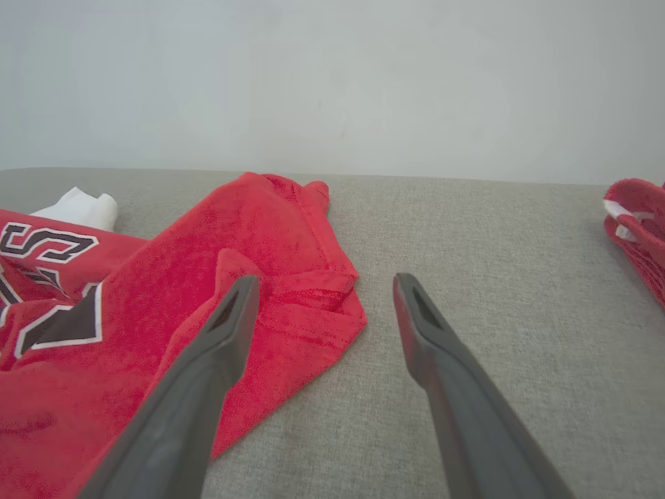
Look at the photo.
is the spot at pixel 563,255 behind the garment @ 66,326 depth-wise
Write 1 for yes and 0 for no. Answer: 1
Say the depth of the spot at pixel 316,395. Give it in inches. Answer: 6.4
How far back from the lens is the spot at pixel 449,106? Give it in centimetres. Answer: 44.7
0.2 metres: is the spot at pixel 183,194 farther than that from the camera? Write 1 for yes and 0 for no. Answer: 1
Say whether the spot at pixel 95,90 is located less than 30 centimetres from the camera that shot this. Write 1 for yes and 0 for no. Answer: 0
